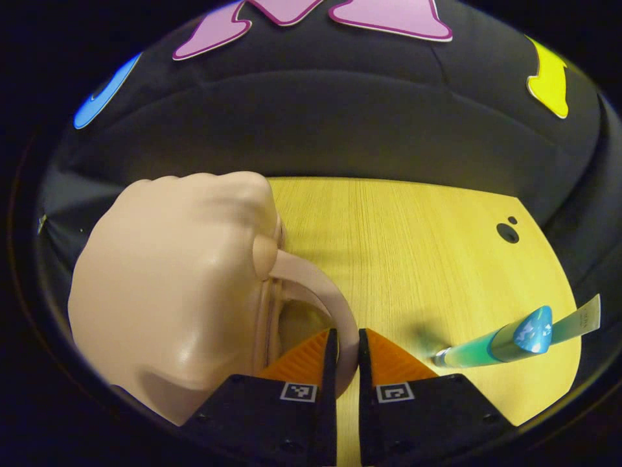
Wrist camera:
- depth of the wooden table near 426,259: 24.3cm
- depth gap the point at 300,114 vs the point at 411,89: 6.7cm
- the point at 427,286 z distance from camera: 21.6cm
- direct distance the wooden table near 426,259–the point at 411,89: 26.1cm
